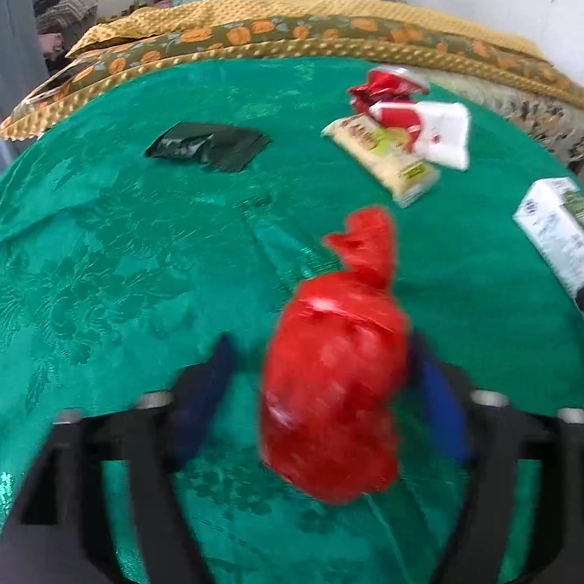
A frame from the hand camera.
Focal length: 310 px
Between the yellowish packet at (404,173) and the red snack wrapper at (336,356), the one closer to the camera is the red snack wrapper.
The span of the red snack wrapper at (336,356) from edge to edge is 1.7 in.
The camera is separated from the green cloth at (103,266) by 5.7 in.
